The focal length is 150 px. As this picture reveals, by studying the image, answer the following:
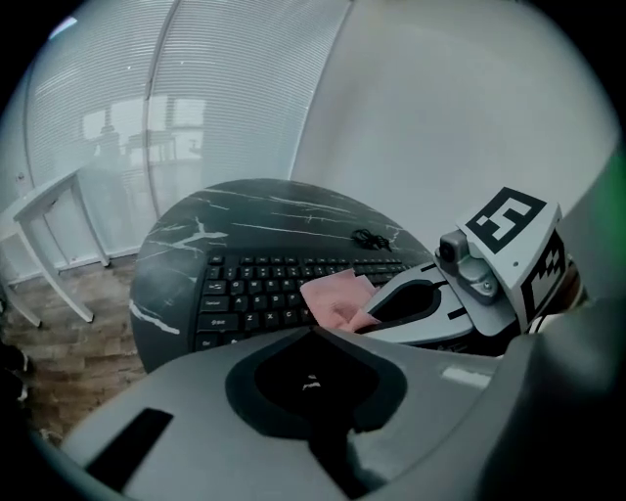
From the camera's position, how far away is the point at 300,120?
902 millimetres

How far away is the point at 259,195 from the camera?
0.40 meters

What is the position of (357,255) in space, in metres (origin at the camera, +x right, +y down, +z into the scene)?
(0.080, 0.008, 0.260)

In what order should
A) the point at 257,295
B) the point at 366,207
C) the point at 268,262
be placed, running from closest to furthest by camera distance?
1. the point at 257,295
2. the point at 268,262
3. the point at 366,207

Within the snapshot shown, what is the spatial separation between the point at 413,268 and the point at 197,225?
1.114 ft

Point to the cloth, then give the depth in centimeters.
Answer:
[337, 298], 16.2 centimeters

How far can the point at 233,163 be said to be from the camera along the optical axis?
2.915 feet

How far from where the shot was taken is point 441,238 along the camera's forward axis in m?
0.11

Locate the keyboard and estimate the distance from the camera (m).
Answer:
[265,295], 0.152 m

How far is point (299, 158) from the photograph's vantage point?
1.10m

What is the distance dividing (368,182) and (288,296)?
3.340ft

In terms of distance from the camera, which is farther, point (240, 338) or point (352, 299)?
point (352, 299)

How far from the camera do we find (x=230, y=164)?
0.88 metres

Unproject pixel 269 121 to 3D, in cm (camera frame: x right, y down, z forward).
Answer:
(-30.2, -90.6, 81.3)

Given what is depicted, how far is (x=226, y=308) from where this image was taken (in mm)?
125

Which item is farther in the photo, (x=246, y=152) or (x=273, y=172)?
(x=273, y=172)

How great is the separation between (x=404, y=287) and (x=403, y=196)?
0.84 metres

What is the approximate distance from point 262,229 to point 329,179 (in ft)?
3.70

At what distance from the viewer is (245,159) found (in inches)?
36.16

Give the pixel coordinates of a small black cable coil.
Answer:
[372, 238]
